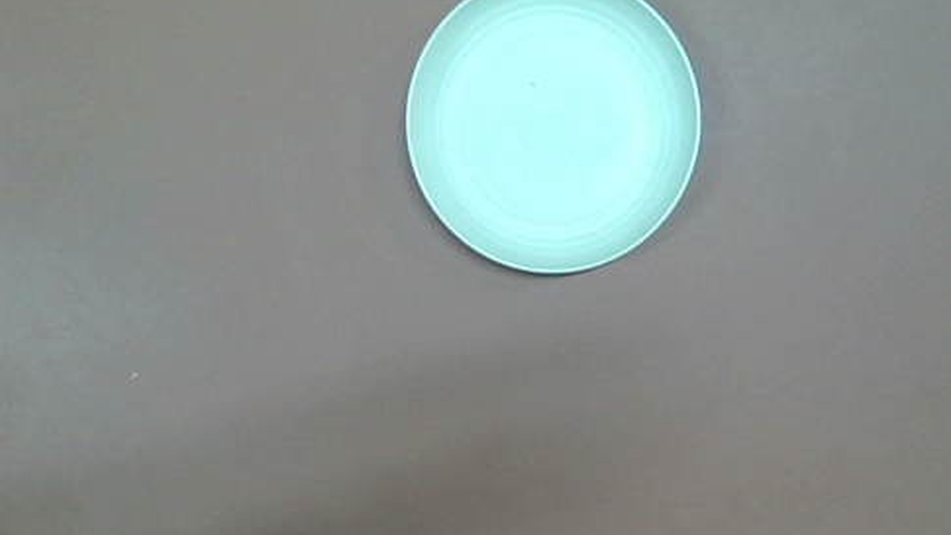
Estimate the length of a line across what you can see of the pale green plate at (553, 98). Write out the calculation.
Actual size ≈ 22.4 cm
Opposite edges: (406, 122), (699, 122)
Apparent size = 699 − 406 = 293 px
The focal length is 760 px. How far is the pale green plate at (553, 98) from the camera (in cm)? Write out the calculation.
Depth = focal length × actual size / apparent size = 760 × 22.4 / 293 = 58.1 cm
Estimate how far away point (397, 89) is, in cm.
59.1
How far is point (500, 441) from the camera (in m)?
0.64
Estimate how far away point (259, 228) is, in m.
0.61
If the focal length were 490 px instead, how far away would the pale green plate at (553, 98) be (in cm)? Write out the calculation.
Depth = focal length × actual size / apparent size = 490 × 22.4 / 293 = 37.5 cm
